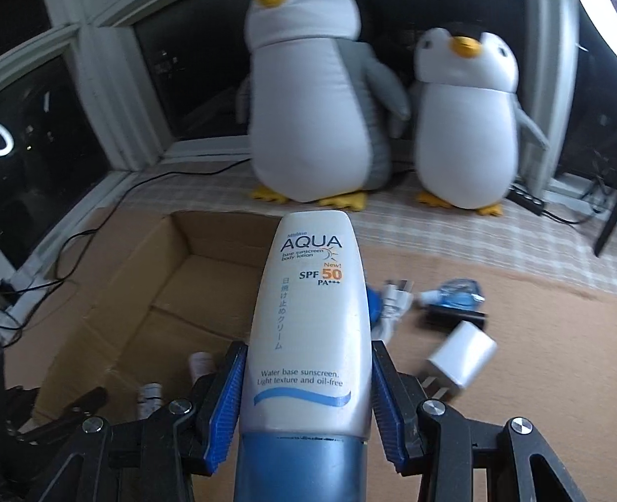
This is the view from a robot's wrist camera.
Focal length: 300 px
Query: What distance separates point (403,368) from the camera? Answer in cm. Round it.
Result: around 21 centimeters
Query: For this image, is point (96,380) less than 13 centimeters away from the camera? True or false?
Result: false
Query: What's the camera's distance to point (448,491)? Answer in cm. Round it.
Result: around 4 centimeters
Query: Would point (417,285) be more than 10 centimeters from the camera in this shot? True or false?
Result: true
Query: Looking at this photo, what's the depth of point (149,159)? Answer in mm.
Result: around 572 millimeters
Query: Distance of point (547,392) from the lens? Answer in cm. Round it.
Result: around 17 centimeters
